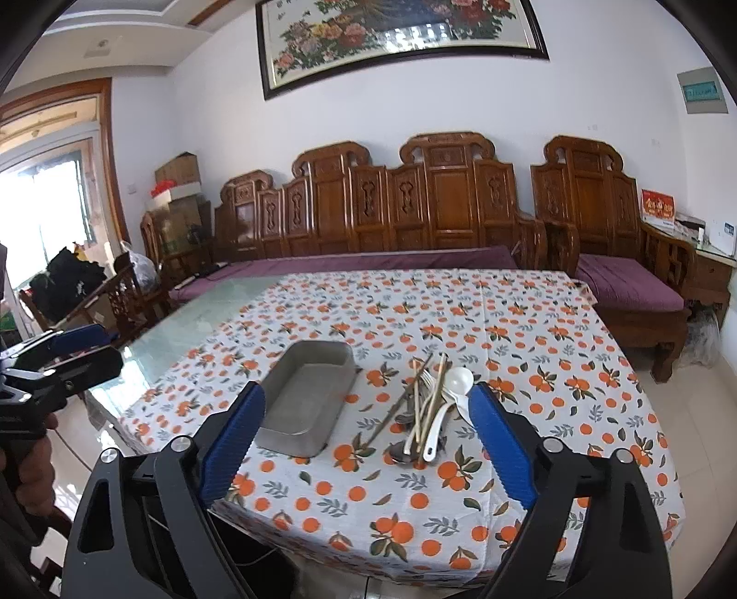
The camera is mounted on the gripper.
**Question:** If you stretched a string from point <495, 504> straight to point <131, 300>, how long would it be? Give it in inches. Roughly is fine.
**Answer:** 77

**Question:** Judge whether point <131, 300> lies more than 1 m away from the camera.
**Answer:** Yes.

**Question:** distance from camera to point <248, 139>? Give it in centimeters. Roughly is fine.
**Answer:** 166

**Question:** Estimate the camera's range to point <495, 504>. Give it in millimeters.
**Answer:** 238

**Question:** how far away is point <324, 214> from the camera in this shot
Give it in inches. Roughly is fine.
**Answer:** 65

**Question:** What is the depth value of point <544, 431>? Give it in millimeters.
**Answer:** 307

